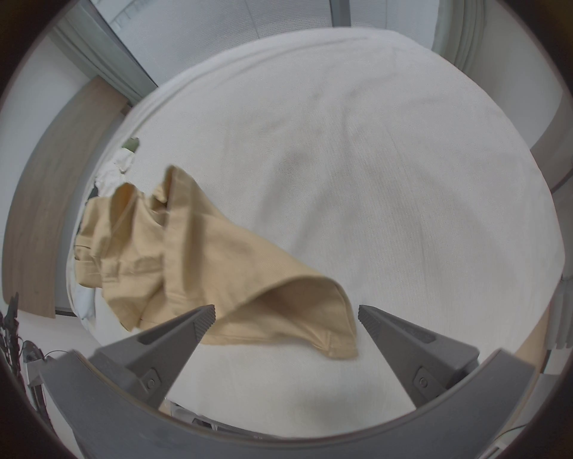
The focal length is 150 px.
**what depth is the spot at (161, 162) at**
Approximately 10.0 inches

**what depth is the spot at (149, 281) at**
Approximately 5.6 inches

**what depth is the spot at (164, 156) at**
Approximately 10.2 inches

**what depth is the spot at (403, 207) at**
Approximately 5.2 inches

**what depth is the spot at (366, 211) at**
Approximately 5.5 inches

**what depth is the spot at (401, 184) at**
Approximately 5.4 inches

